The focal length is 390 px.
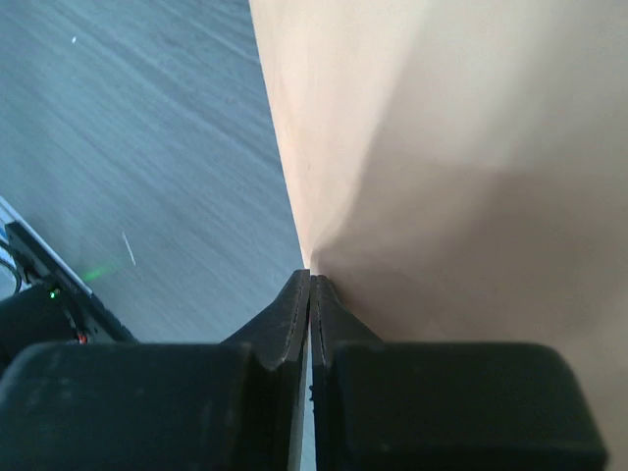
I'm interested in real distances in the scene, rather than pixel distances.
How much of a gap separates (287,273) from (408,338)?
0.059m

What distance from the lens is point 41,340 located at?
1.061 ft

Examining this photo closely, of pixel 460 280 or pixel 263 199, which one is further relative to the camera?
pixel 263 199

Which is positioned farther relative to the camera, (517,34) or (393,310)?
(393,310)

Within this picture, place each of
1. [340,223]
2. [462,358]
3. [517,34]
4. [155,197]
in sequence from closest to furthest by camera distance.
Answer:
1. [462,358]
2. [517,34]
3. [340,223]
4. [155,197]

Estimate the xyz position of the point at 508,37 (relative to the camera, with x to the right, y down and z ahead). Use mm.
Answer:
(45, -46, 88)

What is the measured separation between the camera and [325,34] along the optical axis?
11.4cm

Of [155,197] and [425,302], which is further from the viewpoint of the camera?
[155,197]

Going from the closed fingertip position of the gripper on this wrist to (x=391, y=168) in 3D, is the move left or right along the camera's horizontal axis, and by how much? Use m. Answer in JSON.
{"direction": "right", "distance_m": 0.026}

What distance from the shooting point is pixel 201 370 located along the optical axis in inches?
1.29

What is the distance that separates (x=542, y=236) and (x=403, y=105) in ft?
0.171

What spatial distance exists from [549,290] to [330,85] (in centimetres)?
8.8

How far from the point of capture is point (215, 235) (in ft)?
0.629

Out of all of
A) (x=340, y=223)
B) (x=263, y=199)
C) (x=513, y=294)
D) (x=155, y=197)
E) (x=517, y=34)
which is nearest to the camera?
(x=517, y=34)

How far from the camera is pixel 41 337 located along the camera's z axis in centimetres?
32.3

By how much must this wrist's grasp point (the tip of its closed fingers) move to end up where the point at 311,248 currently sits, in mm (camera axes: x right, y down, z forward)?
(1, -13, 3)

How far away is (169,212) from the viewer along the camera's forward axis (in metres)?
0.208

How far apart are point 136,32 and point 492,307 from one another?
178 mm

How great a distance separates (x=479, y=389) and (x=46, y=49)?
270 mm

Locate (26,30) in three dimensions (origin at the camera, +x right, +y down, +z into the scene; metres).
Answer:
(-0.164, -0.116, 0.216)

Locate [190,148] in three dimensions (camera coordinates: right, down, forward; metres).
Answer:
(-0.057, -0.039, 0.175)

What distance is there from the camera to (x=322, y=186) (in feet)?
0.449

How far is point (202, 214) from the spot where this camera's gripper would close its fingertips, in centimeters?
7.3

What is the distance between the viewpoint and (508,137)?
9.7 cm

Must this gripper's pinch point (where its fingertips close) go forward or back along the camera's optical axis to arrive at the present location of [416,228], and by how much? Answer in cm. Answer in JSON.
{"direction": "back", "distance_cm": 2.8}

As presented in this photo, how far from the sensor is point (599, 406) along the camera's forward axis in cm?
11.2
